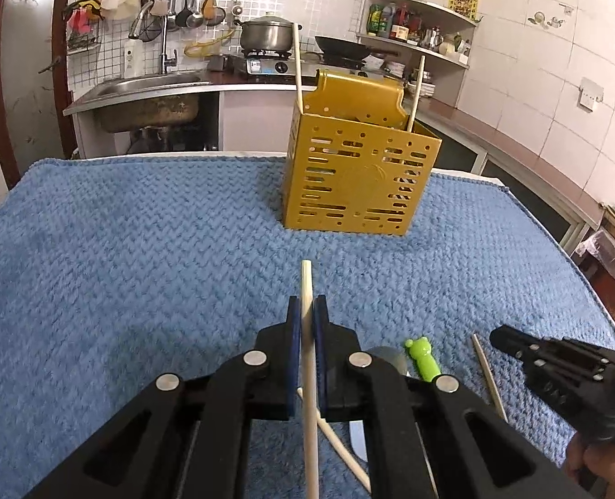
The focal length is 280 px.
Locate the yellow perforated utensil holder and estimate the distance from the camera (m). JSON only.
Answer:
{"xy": [361, 183], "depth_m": 0.282}

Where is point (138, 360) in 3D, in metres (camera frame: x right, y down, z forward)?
(-0.126, 0.085, 0.171)

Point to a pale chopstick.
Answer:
[307,278]

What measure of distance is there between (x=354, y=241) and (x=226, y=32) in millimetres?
1474

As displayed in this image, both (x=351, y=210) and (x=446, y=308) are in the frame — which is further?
(x=351, y=210)

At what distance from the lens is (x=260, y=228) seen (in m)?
0.305

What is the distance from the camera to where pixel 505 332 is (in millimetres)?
183

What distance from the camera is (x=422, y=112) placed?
1.155 meters

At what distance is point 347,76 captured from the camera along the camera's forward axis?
271 millimetres

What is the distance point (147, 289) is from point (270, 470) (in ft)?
0.581

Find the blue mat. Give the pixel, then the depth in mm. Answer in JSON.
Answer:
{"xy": [125, 265], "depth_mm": 231}

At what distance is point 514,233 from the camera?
1.329 ft

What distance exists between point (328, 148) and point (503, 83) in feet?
5.543

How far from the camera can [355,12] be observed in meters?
1.302

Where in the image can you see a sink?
(148, 84)

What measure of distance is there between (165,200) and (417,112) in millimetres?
1279

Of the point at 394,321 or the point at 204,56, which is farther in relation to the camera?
the point at 204,56

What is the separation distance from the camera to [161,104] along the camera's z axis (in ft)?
2.824

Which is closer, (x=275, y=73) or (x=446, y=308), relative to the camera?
(x=446, y=308)

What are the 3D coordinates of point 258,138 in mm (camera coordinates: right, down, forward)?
(-212, -482, 1135)

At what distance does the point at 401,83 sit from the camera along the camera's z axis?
139.2 centimetres
